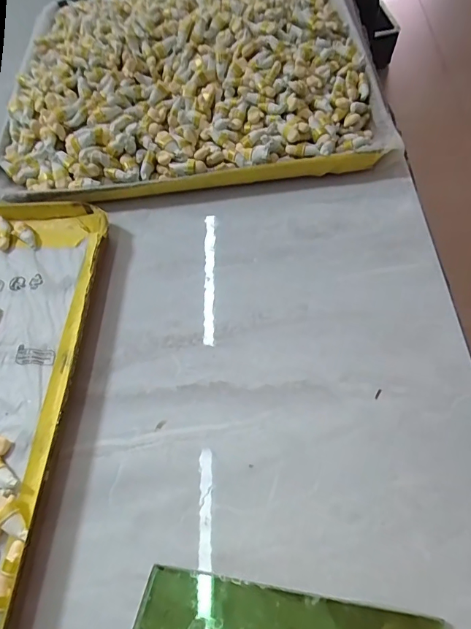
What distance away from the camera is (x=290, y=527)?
15.8 centimetres

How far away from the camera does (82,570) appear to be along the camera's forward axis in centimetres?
15.7

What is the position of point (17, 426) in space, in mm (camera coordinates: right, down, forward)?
(-97, 50, 187)

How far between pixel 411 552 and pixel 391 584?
0.01m

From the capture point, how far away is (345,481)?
0.17 meters

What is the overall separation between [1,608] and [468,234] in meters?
1.77

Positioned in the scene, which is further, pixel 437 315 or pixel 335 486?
pixel 437 315

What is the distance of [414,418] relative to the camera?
0.571 feet

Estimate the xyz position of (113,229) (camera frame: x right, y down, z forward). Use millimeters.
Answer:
(-70, -49, 246)

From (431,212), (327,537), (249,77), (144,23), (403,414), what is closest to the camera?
(327,537)

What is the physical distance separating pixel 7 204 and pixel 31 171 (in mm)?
27

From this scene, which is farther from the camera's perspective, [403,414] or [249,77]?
[249,77]

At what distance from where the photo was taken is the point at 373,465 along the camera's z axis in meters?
0.17

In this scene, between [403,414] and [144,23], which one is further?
[144,23]

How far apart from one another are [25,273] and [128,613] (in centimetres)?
17.2

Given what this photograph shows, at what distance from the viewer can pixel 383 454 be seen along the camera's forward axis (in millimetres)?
169

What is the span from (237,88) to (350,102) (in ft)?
0.23

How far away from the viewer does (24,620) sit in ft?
0.50

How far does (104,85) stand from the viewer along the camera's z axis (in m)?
0.28

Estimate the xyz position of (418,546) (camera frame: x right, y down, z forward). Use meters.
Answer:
(0.067, 0.086, 0.151)

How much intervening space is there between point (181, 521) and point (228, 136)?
0.21m

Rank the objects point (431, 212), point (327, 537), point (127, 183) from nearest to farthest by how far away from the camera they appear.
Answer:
1. point (327, 537)
2. point (127, 183)
3. point (431, 212)

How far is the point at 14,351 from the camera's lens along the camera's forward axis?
0.677 ft
